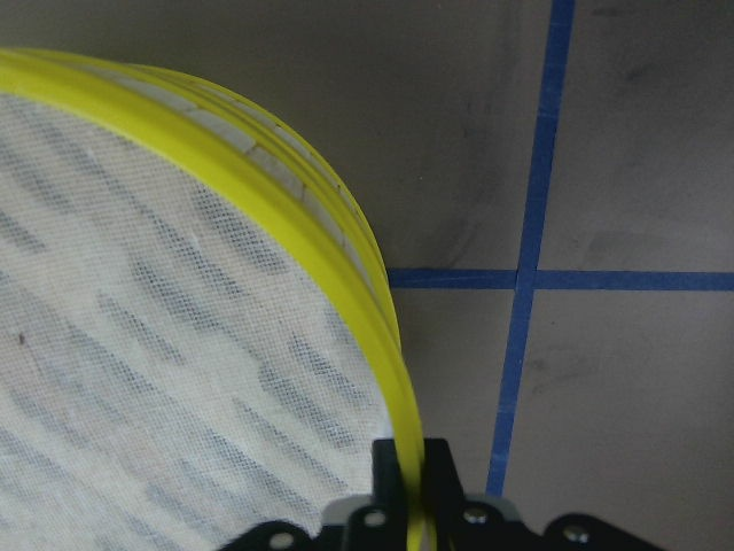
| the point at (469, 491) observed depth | 12 in |
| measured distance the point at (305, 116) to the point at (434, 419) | 7 in |
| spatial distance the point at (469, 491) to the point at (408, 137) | 8 in |
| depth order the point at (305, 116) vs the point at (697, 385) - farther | the point at (697, 385) |
